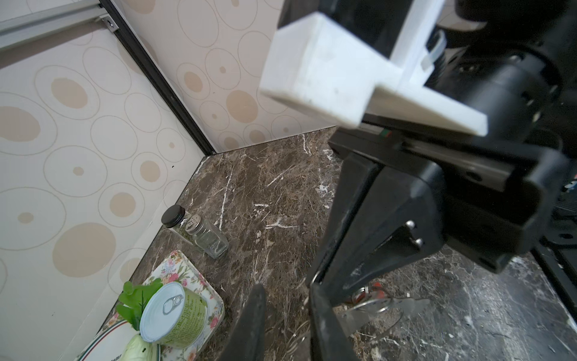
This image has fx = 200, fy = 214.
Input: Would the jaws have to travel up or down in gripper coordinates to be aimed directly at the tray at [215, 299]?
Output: down
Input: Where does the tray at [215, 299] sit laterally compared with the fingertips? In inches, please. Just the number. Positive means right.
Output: -4.7
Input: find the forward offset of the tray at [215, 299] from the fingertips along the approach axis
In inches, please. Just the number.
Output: 6.6
